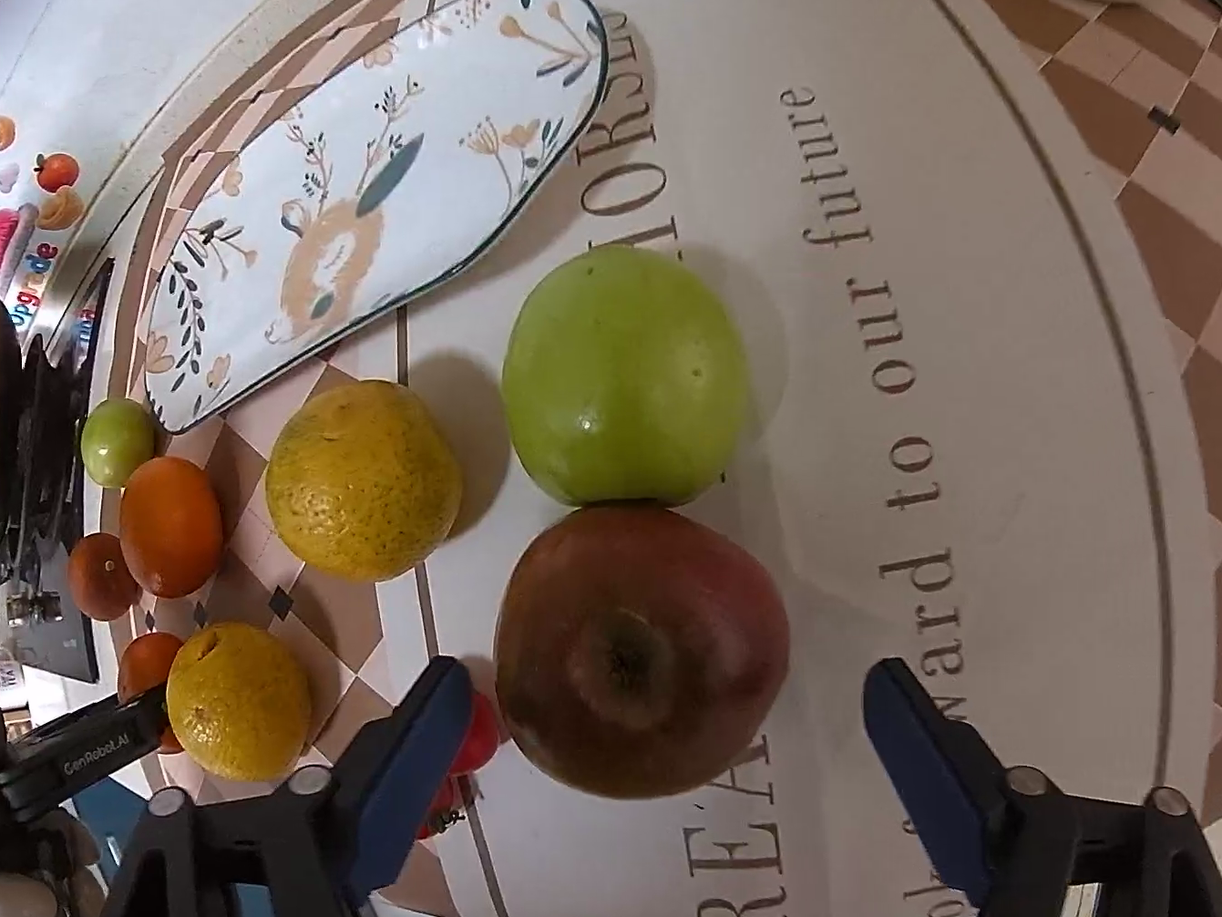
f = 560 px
**Ignoring left and right, is the red-brown apple near [641, 700] up or down from the green apple near [622, 376] in the picture?**
Down

**Is the green apple near [622, 376] too wide to grasp if the fingers open to 3 cm? True or false?**
True

